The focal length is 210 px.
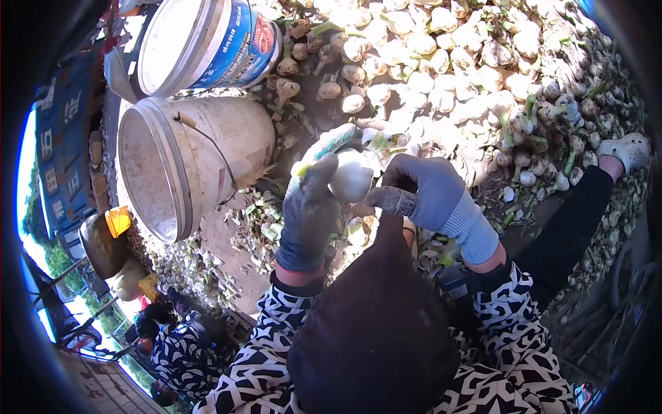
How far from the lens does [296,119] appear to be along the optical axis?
20.55 inches

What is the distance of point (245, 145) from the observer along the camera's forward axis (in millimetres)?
437

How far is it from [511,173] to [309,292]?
540 mm

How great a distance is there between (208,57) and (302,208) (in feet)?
1.163

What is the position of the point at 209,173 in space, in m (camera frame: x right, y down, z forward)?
(-0.248, -0.057, 0.342)

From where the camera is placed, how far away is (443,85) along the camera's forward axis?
0.361m

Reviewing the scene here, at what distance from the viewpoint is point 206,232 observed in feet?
2.758

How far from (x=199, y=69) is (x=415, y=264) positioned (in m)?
0.683

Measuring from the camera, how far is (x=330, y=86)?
428 mm

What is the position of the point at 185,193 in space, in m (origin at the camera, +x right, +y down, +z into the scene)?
(-0.258, -0.018, 0.285)

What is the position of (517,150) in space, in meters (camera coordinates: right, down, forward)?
(0.413, -0.126, 0.358)

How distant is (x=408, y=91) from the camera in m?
0.423

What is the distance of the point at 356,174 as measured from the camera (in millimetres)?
236

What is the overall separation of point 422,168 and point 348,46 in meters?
0.322

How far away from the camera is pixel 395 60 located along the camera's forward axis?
0.352 m

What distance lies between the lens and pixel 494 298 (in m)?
0.201

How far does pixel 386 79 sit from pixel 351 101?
0.109 m

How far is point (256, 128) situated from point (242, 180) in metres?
0.132
